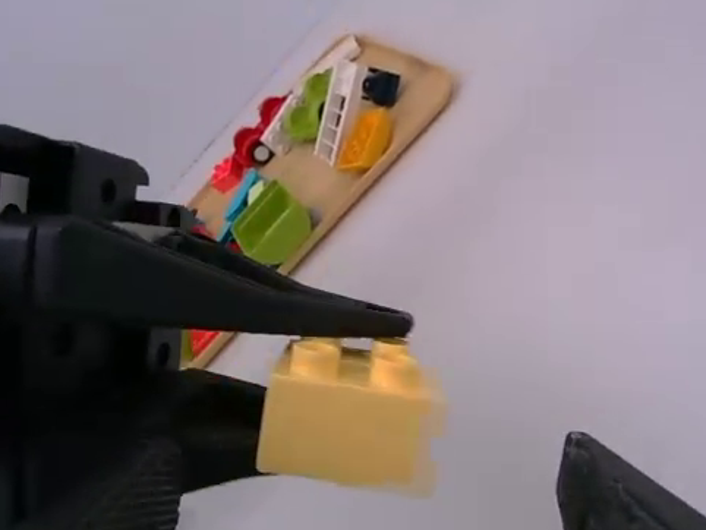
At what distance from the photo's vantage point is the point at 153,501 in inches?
3.38

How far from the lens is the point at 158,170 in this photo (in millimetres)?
798

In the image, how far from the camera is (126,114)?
75.0 centimetres

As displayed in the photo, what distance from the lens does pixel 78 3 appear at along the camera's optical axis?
675mm

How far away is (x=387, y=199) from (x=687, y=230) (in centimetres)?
23.8

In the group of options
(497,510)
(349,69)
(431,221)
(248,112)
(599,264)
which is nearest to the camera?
(497,510)

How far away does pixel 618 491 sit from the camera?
2.82 inches

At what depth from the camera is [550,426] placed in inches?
11.52

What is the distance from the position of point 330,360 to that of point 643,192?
0.28 m

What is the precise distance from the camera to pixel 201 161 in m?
0.80

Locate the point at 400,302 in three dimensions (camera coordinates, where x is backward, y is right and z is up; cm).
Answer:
(-40.9, 3.4, -2.6)

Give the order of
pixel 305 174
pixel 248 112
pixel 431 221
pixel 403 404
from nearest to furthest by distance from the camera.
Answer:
pixel 403 404
pixel 431 221
pixel 305 174
pixel 248 112

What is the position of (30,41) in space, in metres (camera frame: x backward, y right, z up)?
(-0.673, -0.380, 0.263)

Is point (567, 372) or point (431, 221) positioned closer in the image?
point (567, 372)

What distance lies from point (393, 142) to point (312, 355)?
1.357ft

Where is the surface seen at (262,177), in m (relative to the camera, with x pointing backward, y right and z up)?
(-0.594, -0.093, 0.090)

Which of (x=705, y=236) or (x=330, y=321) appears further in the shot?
(x=705, y=236)

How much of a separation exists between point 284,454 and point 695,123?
32.8 centimetres

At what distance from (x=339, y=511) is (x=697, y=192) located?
10.85 inches

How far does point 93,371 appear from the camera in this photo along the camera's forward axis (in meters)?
0.14

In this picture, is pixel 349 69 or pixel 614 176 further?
pixel 349 69

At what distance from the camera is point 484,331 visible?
0.35 m

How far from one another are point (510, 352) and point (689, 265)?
0.10 metres
